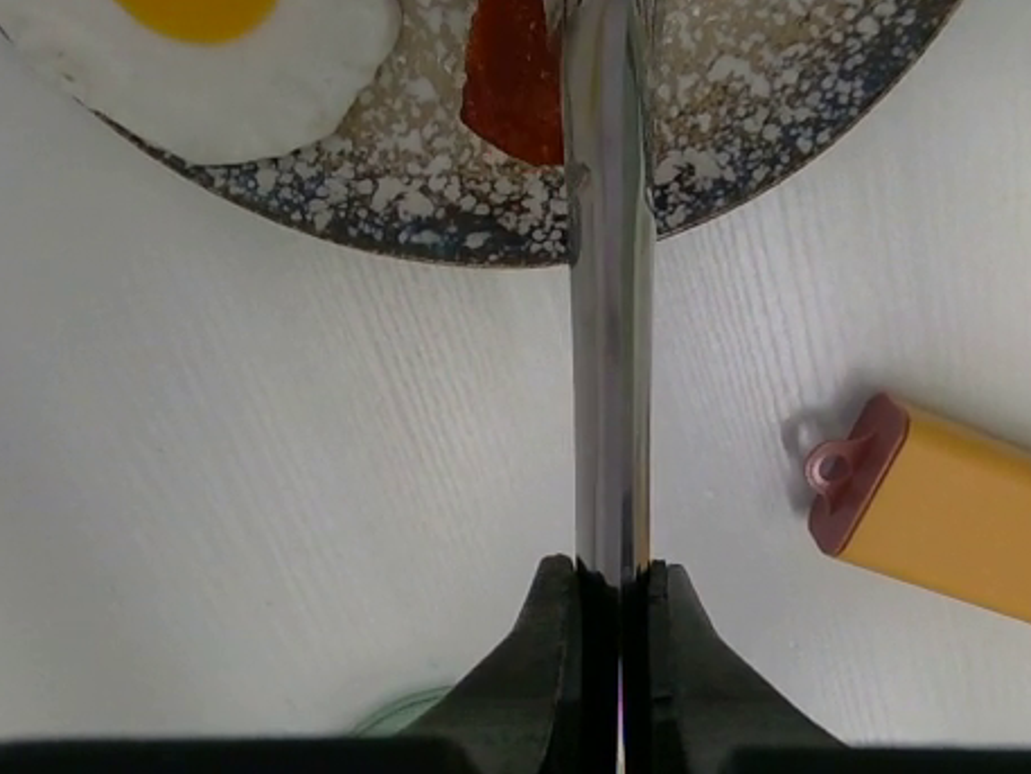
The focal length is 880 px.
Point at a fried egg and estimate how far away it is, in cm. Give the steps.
Pixel: (226, 39)
Opposite edges: (10, 40), (395, 40)
Size in pixels = 395 - 10 = 385 px
True size ≈ 8.2 cm
Distance = focal length · true size / size in pixels = 880 · 8.2 / 385 = 18.7 cm
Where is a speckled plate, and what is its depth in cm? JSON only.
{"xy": [799, 16], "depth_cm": 21.9}
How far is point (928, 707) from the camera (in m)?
0.331
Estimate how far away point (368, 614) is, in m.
0.290
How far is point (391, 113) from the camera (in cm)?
21.9
